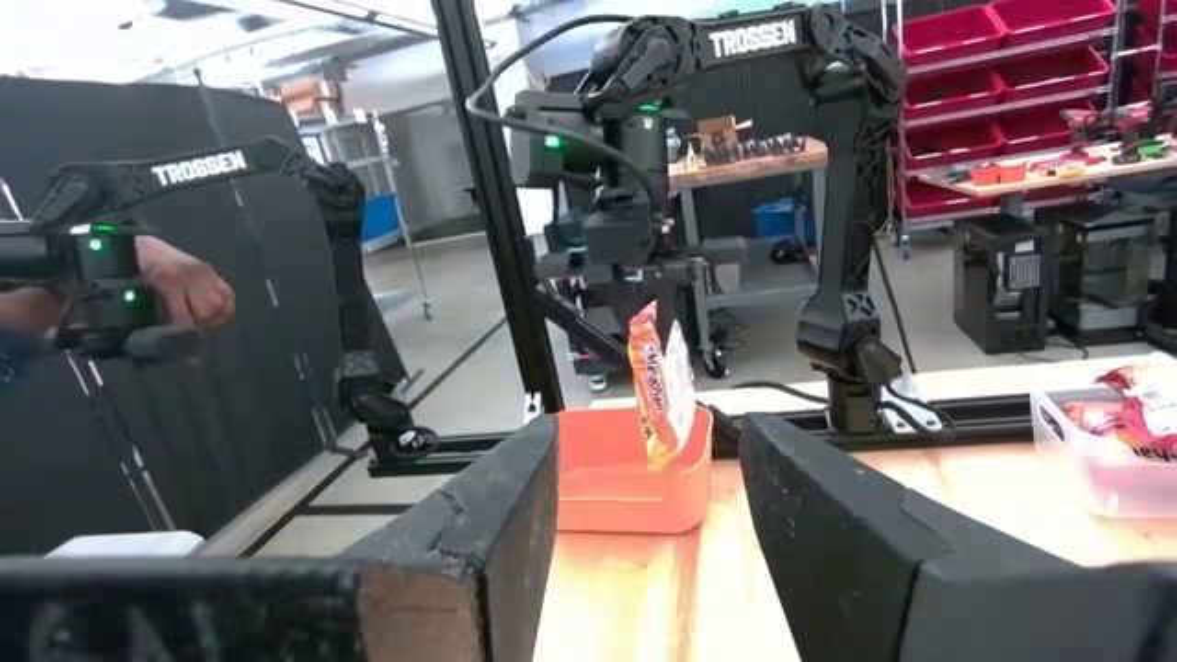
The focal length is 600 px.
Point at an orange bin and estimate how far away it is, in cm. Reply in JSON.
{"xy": [607, 456], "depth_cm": 71.3}
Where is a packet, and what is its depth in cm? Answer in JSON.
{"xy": [659, 365], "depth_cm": 49.3}
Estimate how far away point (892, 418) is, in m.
0.662
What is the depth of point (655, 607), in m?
0.507
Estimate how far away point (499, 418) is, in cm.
283.0
